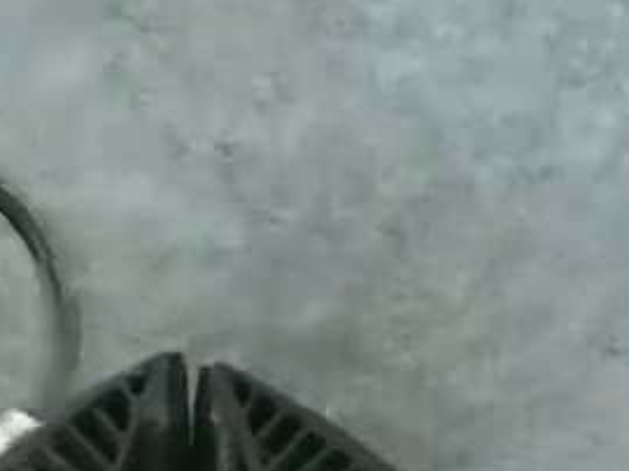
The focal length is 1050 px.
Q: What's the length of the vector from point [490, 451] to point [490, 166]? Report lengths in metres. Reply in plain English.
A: Somewhere around 0.070 m.
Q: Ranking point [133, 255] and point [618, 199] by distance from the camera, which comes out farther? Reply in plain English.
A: Point [618, 199] is deeper.
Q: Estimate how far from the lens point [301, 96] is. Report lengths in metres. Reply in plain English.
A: 0.251 m or so.
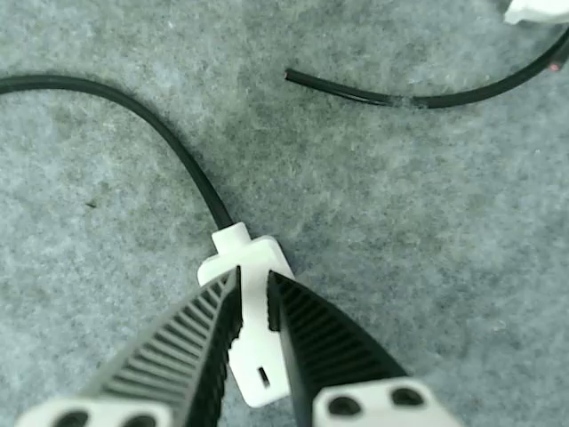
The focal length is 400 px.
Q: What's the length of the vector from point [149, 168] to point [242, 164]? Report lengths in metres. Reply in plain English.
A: Somewhere around 0.029 m.
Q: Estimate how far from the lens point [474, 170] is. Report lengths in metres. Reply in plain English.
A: 0.135 m or so.
